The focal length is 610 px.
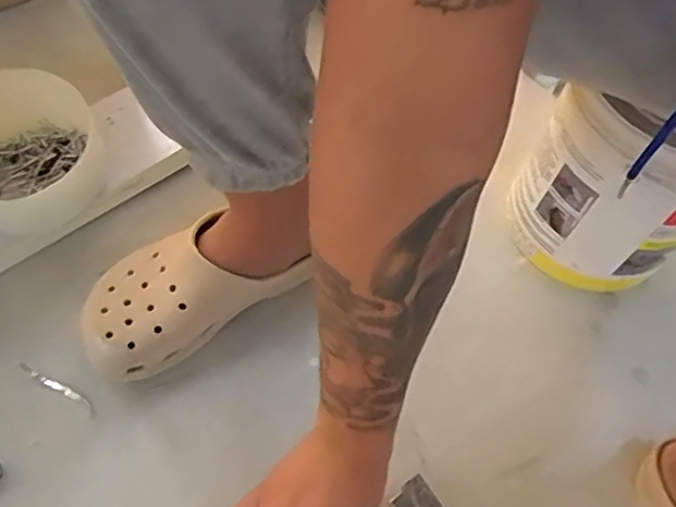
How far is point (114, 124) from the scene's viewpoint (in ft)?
2.146

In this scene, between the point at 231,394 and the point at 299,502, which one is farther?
the point at 231,394

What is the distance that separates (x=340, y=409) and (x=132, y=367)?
0.217 m

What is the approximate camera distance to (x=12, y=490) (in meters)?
0.484

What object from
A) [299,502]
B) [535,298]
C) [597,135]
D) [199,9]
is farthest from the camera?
[535,298]

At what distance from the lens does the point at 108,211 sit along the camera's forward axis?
625 mm

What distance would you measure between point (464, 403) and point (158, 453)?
0.276 meters

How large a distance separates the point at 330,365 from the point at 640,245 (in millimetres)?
318

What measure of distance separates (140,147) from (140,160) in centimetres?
1.6

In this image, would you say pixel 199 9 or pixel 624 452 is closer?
pixel 199 9

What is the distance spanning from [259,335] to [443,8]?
407mm

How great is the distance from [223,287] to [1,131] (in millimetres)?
300

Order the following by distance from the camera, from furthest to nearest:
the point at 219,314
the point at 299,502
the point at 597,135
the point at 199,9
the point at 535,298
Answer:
the point at 535,298
the point at 219,314
the point at 597,135
the point at 299,502
the point at 199,9

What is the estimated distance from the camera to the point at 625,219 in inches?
20.61

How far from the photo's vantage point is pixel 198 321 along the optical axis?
528 millimetres

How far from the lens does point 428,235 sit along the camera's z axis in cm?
28.5

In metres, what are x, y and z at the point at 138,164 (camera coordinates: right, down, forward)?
(-0.209, -0.093, 0.624)

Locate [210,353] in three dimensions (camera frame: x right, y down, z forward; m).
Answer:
(-0.119, 0.093, 0.558)

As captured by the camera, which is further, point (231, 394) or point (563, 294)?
point (563, 294)

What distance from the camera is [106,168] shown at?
59.2cm

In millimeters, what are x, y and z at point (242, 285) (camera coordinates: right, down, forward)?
(-86, 29, 538)

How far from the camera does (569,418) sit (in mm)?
566

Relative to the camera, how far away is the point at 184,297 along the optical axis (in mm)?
523
